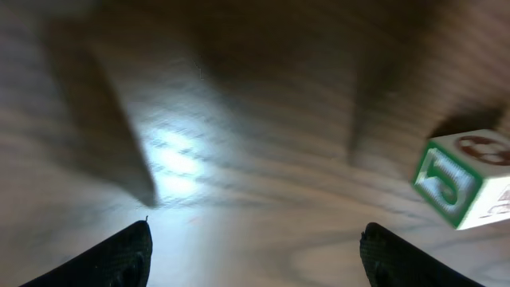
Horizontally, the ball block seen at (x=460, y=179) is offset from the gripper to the right.
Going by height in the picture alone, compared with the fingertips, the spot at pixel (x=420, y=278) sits lower.
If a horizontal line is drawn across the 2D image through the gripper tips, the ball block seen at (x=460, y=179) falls above it.
